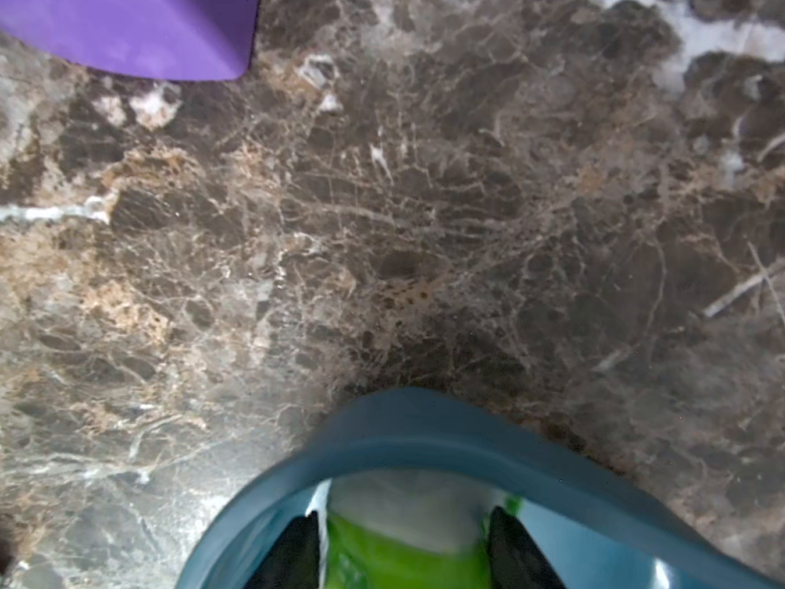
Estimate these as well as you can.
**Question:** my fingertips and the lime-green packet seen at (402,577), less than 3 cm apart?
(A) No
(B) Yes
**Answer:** (B)

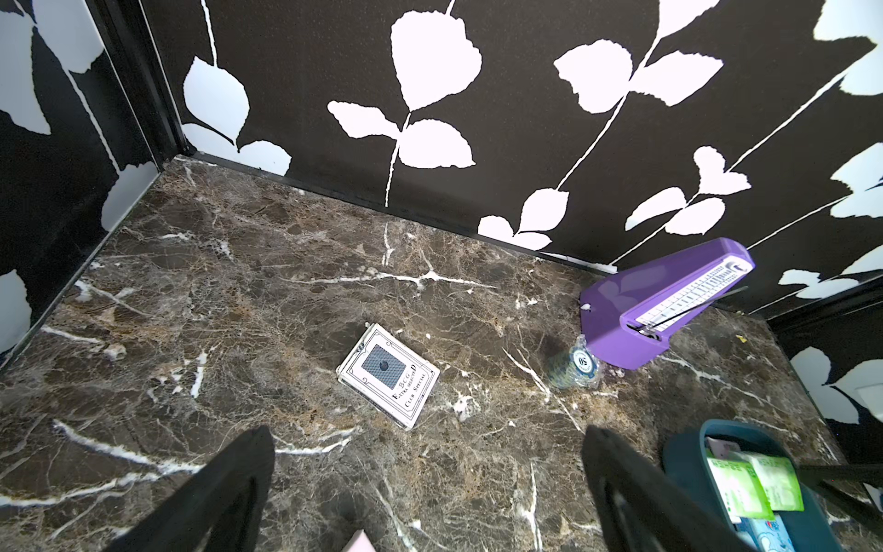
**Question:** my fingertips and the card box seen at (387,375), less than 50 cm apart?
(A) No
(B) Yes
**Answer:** (B)

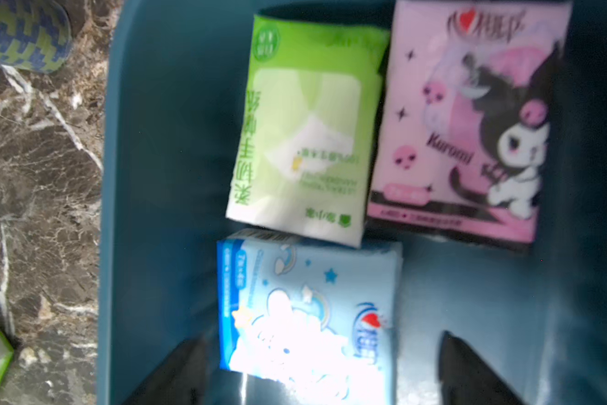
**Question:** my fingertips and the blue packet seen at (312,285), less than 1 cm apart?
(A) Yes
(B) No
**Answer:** (B)

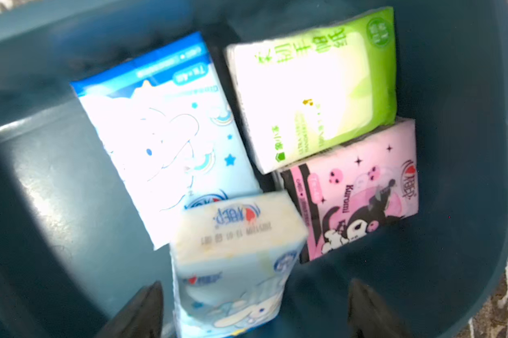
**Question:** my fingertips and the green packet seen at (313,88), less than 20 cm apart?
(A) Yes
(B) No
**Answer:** (A)

